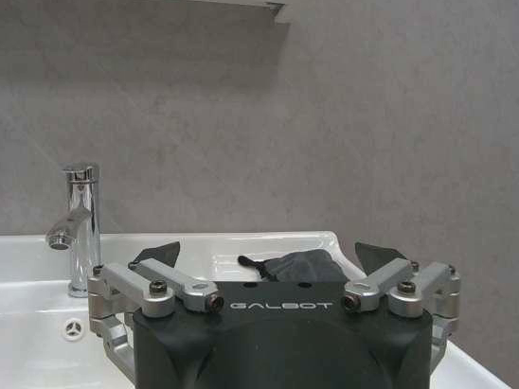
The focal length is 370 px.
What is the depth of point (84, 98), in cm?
58.1
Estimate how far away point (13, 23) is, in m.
0.558
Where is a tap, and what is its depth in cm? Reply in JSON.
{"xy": [75, 233], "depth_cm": 42.7}
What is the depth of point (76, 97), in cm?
57.9
